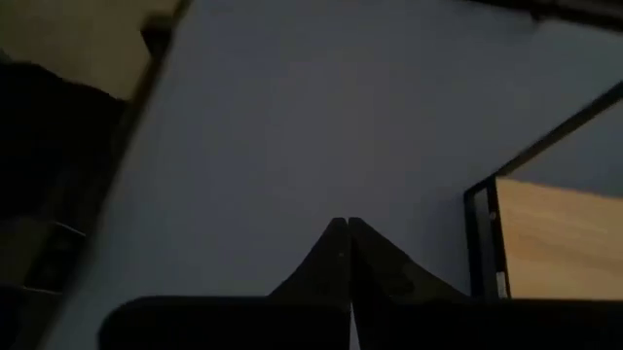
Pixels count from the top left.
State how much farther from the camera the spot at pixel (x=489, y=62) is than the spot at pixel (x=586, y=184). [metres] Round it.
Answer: Around 0.06 m deeper.
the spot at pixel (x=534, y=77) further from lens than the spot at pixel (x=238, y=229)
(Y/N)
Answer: Y
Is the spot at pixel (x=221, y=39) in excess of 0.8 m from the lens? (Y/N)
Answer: N
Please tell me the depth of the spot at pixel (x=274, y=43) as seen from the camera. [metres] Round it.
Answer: Looks like 0.35 m.
